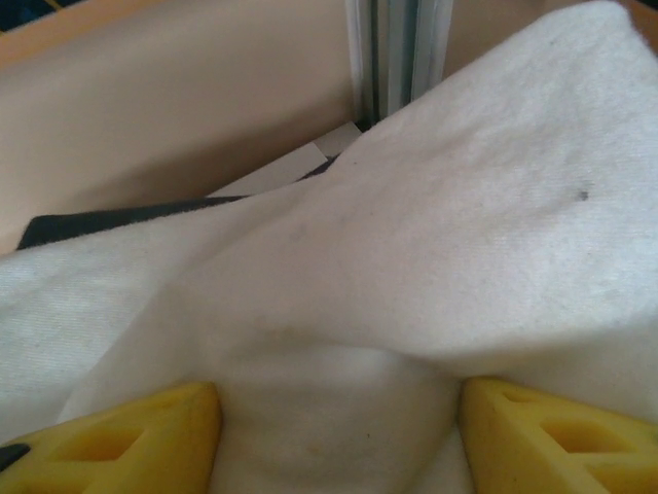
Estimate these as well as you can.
straight-line distance point (154, 50) to the aluminium post at (396, 53): 12.7 centimetres.
point-to-point distance point (414, 446)–the cream t-shirt at (411, 237): 4.4 centimetres.
lens-to-point (350, 365) distance: 8.7 centimetres.
3D dist point (451, 317) to point (93, 59): 18.9 centimetres.
closer to viewer point (385, 42) vs the cream t-shirt at (411, 237): The cream t-shirt at (411, 237).
point (350, 365) / point (385, 42) distance: 19.7 centimetres.
estimated depth of the aluminium post at (396, 53): 22.7 centimetres.
